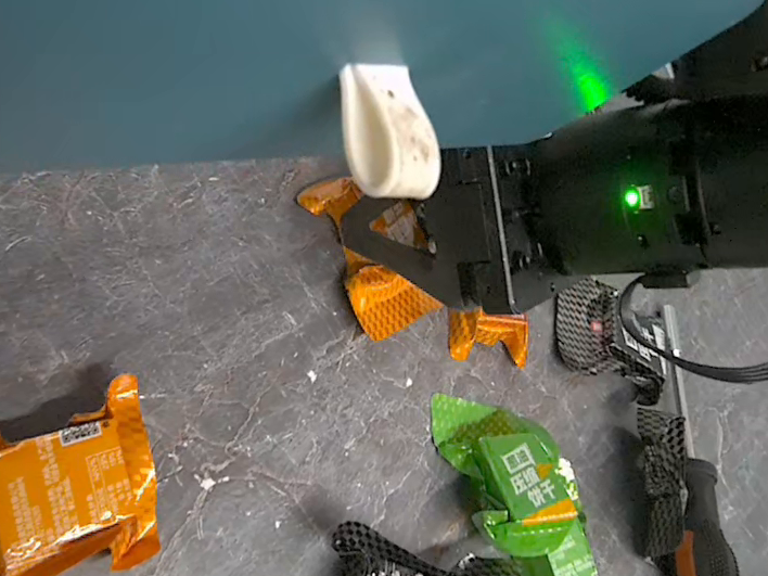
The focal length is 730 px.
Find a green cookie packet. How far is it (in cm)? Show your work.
Position in the image: (504, 455)
Edge pixels: (490, 538), (578, 494)
Span in the image = √((578 − 490)² + (538 − 494)²) = 98 px
Physical span ≈ 4.3 cm
Distance = focal length × physical span ÷ span in the image = 730 × 4.3 ÷ 98 = 32.0 cm
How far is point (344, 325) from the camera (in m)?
0.332
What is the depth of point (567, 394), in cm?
39.4
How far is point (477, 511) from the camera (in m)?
0.328
